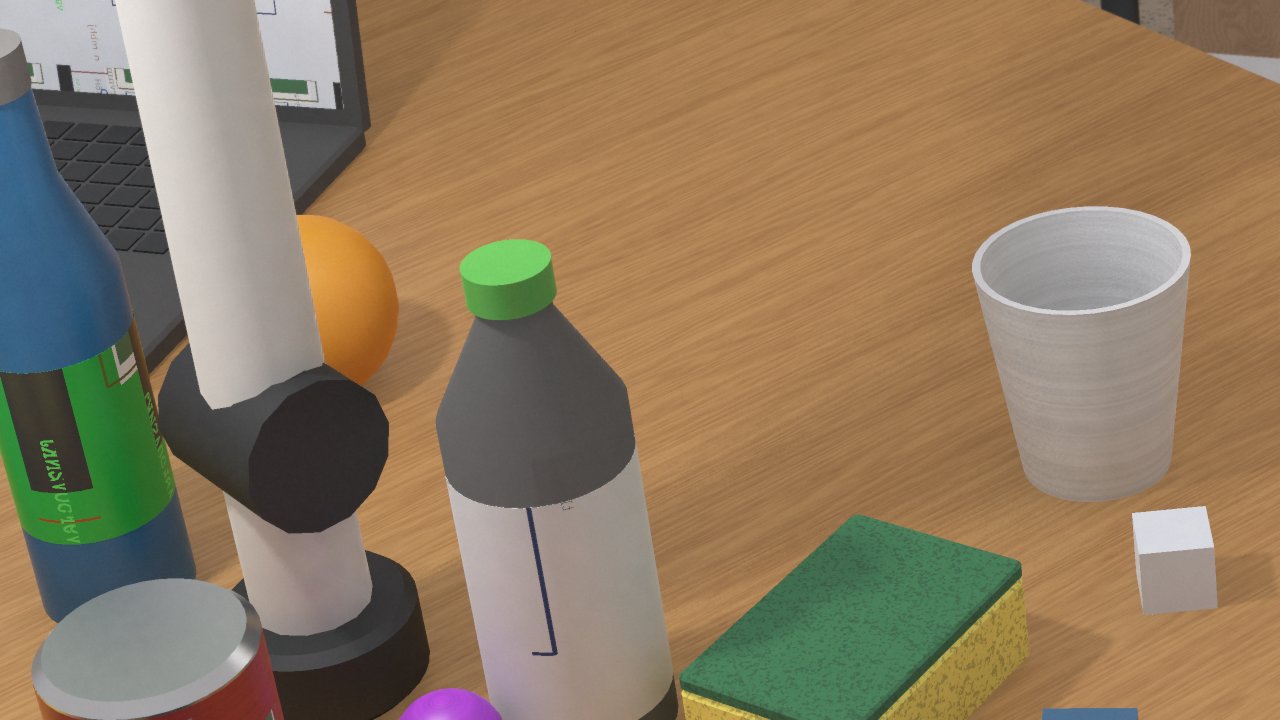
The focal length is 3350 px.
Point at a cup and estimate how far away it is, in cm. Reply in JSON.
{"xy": [1092, 361], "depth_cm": 120.7}
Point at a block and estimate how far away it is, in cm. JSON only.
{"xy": [1175, 560], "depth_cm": 117.1}
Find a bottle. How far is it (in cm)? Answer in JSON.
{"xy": [550, 506], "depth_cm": 109.4}
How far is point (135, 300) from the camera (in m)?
1.463
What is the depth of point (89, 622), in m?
1.072
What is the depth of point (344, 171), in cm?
157.0
